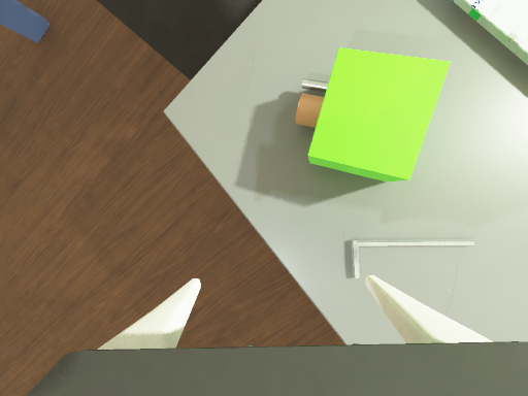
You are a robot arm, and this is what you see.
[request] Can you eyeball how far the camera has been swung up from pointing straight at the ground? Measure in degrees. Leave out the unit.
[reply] 14
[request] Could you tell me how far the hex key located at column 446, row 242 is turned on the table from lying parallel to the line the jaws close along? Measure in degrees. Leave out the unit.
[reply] 3
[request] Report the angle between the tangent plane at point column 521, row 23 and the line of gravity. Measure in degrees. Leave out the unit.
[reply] 71
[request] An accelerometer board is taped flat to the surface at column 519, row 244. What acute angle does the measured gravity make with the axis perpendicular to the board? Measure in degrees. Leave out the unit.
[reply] 0
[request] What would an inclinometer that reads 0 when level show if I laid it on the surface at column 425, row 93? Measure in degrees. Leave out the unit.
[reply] 0
